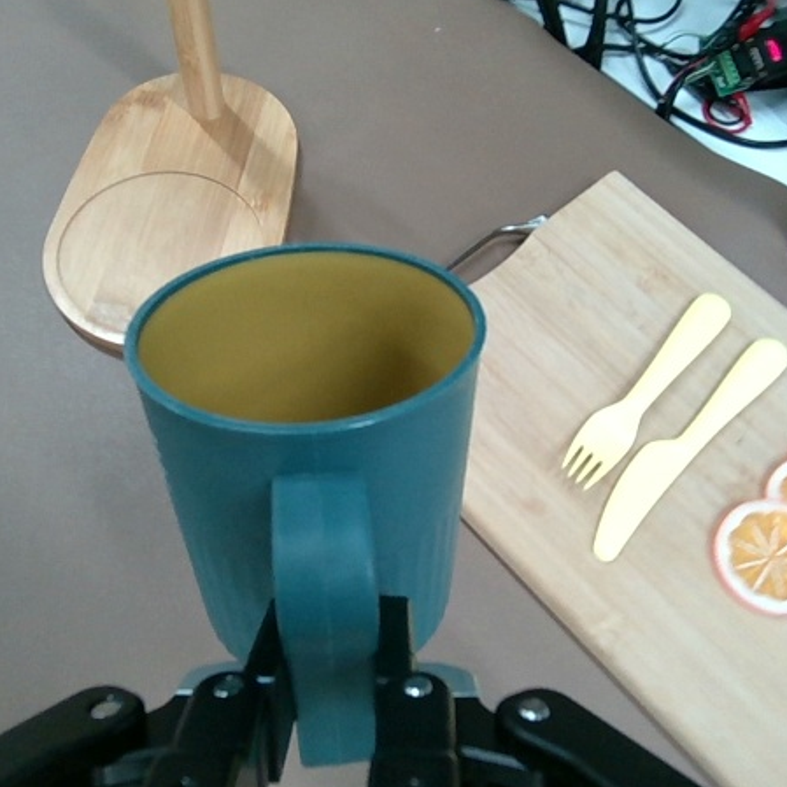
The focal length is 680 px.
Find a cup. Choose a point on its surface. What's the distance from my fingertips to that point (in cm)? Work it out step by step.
Where the fingertips would meet: pixel (338, 664), depth ≈ 16.4 cm
Cup: pixel (302, 374), depth ≈ 20.0 cm
Forward = object depth - fingertip depth = 20.0 - 16.4 = 3.6 cm
Right of the fingertips ≈ -1.3 cm
Down from the fingertips ≈ -7.2 cm
Total distance = sqrt(forward^2 + right^2 + down^2) = sqrt(3.6^2 + (-1.3)^2 + (-7.2)^2) = 8.2 cm
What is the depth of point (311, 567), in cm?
12.1
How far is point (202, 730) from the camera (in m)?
0.106
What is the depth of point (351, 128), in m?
0.469
